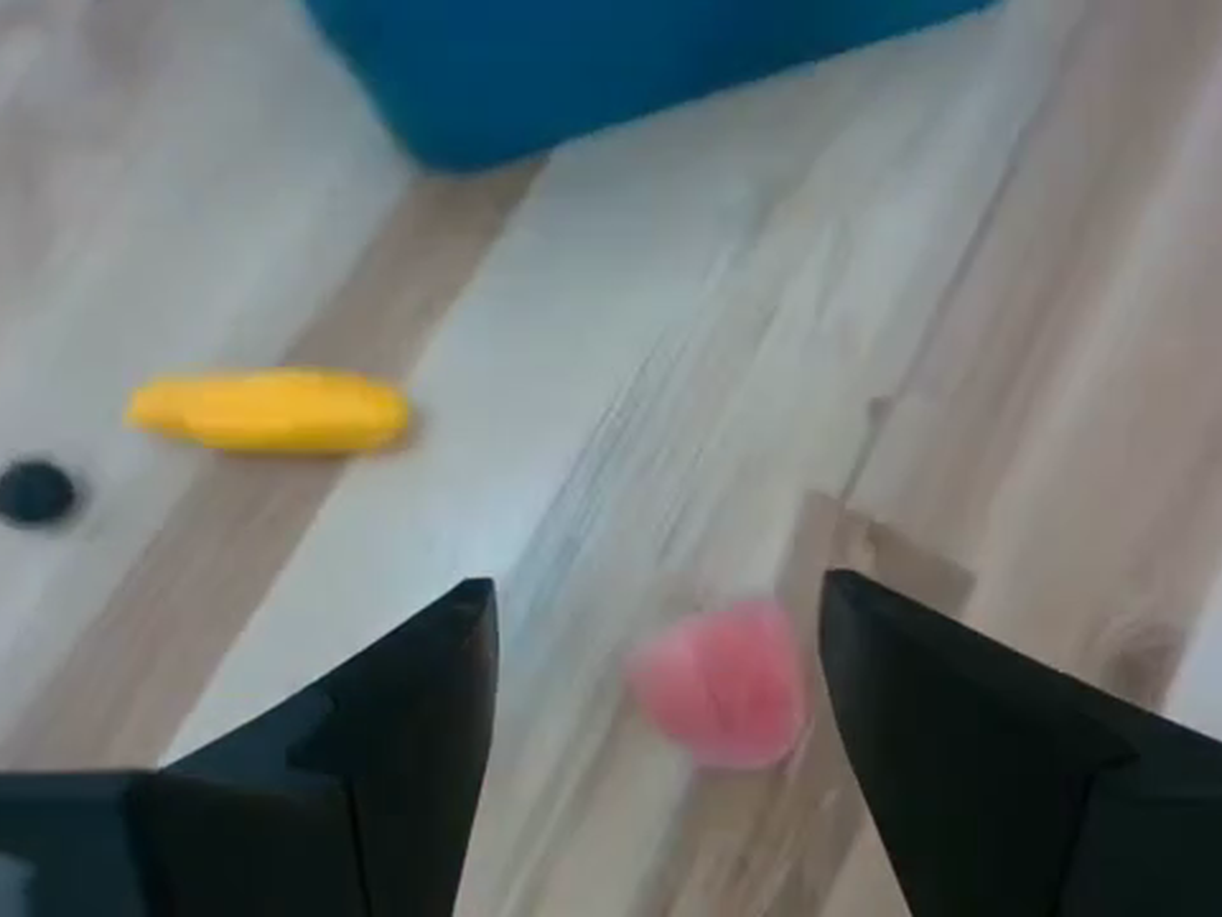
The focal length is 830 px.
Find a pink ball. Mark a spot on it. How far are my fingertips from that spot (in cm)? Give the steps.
Where the fingertips would meet: pixel (655, 611), depth ≈ 11.0 cm
Pink ball: pixel (714, 676), depth ≈ 17.0 cm
Ahead = object depth - fingertip depth = 17.0 - 11.0 = 6.0 cm
Right of the fingertips ≈ 1.8 cm
Down from the fingertips ≈ 2.4 cm
Straight-line distance = √(ahead² + right² + down²) = √(6.0² + 1.8² + 2.4²) = 6.7 cm
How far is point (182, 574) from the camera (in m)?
0.183
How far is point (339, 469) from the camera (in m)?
0.188
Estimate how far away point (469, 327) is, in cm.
19.6
